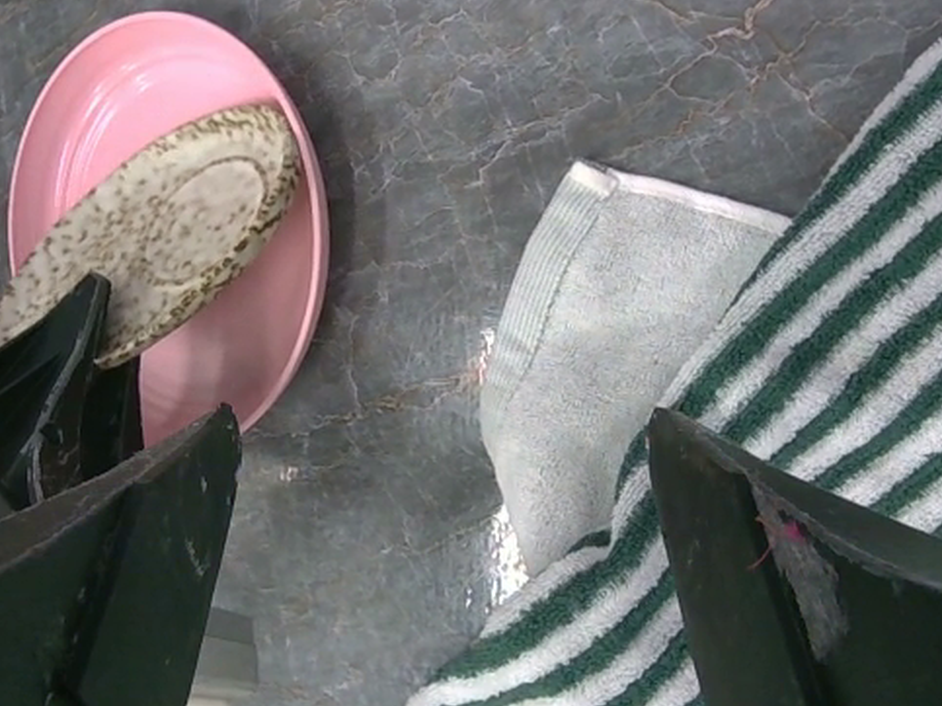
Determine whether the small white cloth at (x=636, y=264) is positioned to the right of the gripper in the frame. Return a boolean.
True

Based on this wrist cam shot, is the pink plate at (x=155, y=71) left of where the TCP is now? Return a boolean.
True

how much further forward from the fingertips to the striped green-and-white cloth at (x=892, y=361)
0.054 meters.

